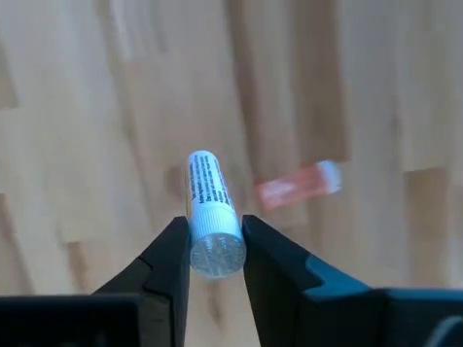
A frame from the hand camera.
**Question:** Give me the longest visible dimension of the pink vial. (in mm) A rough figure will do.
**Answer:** 75

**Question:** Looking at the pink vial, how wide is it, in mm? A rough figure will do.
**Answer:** 25

